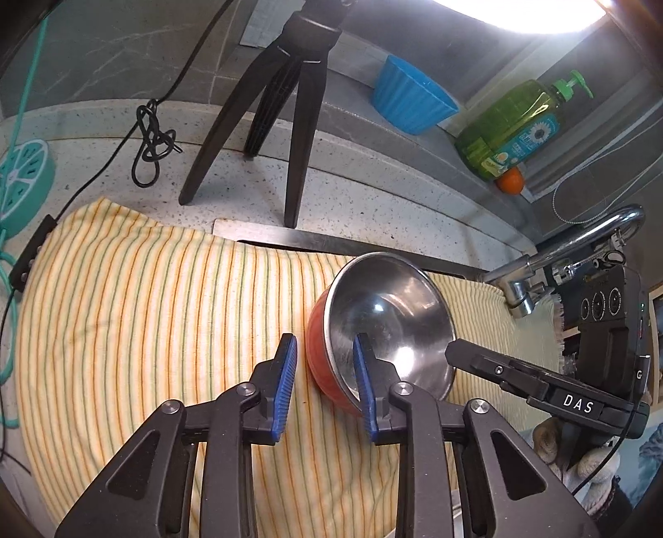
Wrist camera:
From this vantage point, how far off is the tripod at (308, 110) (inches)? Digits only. 5.5
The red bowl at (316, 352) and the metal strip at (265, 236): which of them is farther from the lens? metal strip
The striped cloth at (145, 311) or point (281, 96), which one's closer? striped cloth at (145, 311)
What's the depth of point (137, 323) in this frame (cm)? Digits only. 12.8
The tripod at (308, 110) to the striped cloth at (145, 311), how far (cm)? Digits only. 16.8
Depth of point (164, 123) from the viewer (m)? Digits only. 0.195
